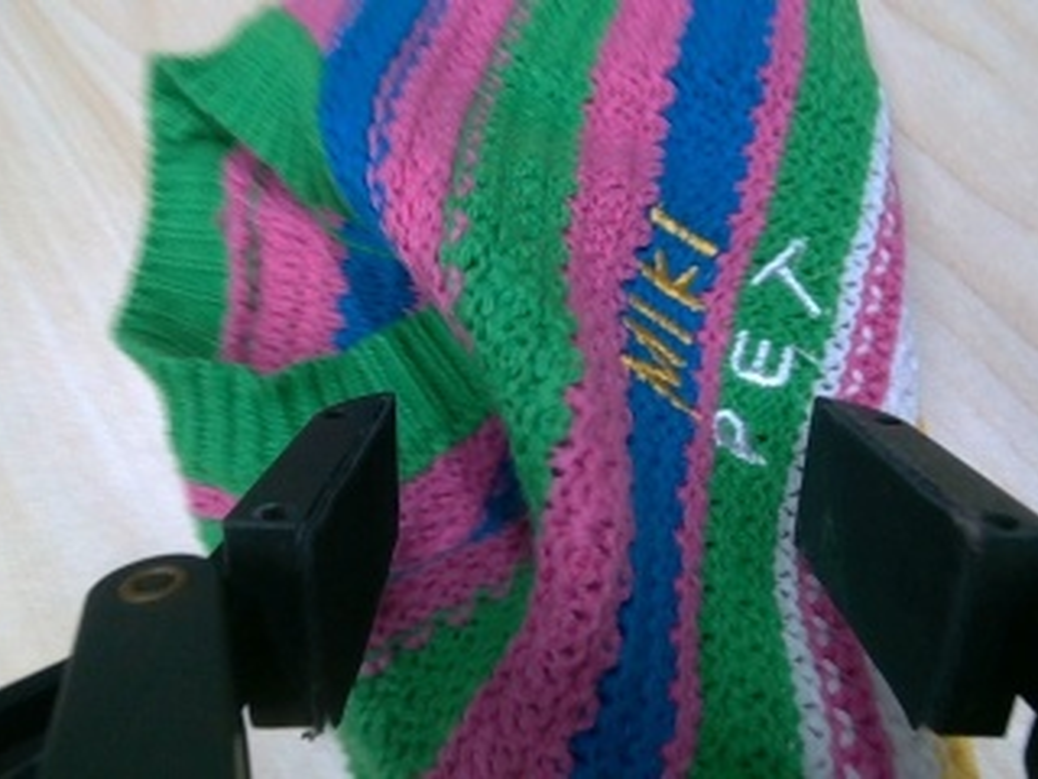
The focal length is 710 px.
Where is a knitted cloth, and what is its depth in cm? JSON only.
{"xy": [523, 212], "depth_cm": 9.8}
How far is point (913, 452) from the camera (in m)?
0.077
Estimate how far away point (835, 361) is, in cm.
9.8
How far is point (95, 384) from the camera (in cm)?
14.8
